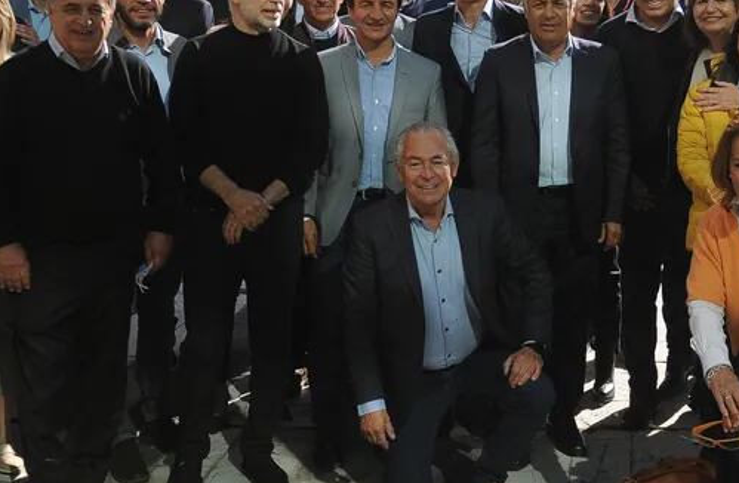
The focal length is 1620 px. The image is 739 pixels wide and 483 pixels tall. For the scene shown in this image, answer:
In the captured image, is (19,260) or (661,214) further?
(661,214)

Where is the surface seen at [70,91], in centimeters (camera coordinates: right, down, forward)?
(-116, -58, 622)

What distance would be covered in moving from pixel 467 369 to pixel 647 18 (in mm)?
2068

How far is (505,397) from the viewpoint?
6.67 meters

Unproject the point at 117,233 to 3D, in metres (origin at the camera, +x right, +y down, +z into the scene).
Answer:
(-1.00, -0.03, 6.38)

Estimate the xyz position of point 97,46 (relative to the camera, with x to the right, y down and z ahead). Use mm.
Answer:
(-1068, -763, 6292)

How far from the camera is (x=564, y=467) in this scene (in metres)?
7.14

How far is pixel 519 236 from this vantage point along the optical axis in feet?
22.7

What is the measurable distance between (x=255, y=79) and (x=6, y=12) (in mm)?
1178

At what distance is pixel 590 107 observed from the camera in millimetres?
7306

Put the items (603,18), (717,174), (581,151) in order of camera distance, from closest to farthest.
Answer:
(717,174)
(581,151)
(603,18)

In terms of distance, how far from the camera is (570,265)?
24.2 ft

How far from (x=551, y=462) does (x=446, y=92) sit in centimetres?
176

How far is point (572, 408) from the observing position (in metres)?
7.39

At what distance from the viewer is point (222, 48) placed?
6862mm

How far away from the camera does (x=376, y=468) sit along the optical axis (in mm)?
7206

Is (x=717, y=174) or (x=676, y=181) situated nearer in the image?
(x=717, y=174)

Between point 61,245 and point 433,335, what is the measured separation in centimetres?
162

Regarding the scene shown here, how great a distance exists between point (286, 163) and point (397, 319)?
32.4 inches

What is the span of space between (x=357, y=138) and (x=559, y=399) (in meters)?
1.49

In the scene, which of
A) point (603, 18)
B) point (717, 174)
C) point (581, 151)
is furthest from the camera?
point (603, 18)

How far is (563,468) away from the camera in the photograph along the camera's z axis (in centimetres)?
712

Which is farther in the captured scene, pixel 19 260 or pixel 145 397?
pixel 145 397
